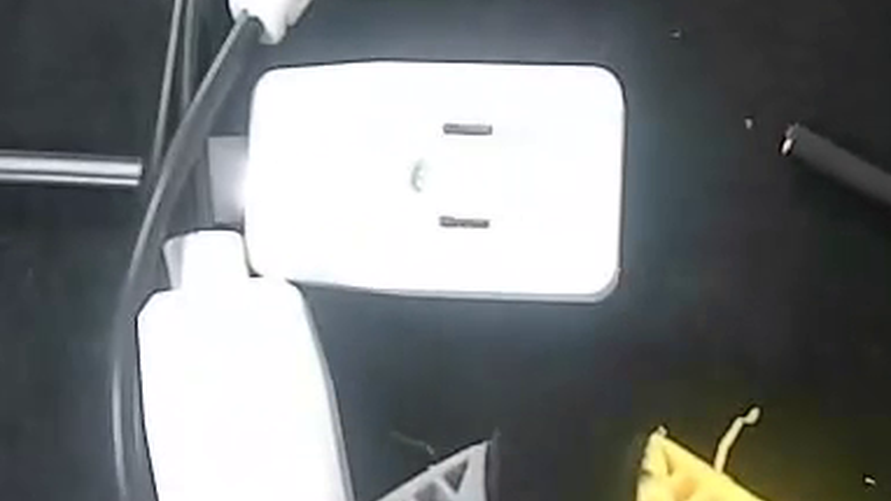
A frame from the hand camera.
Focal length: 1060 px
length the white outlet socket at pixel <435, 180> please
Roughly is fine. 5 centimetres
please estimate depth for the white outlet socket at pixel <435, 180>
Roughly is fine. 14 centimetres
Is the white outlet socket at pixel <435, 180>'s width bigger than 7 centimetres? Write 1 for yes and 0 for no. 0
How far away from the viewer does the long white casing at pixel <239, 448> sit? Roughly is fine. 13 centimetres
